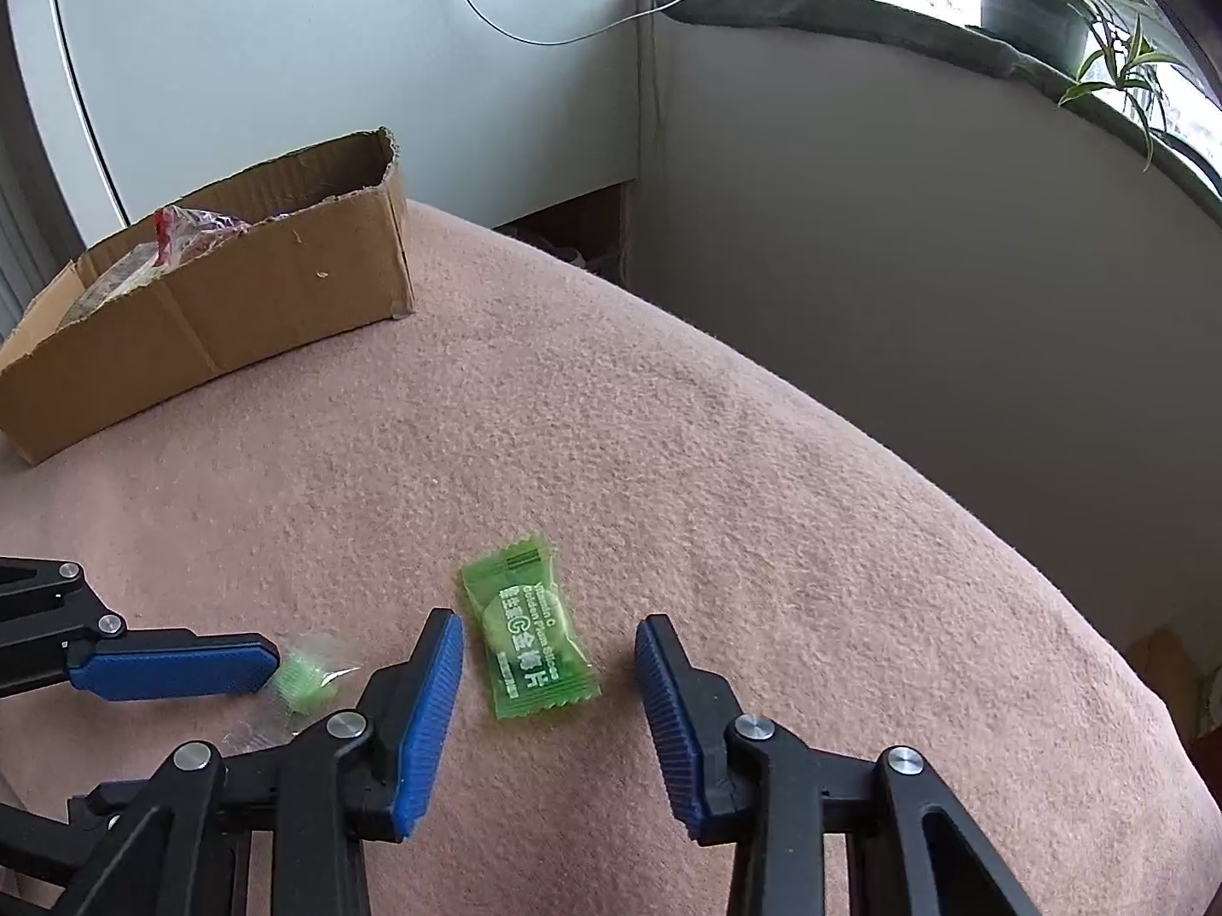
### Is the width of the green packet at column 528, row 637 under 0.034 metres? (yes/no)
yes

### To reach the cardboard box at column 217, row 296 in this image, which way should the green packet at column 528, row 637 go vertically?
up

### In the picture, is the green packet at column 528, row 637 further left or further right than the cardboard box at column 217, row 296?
right

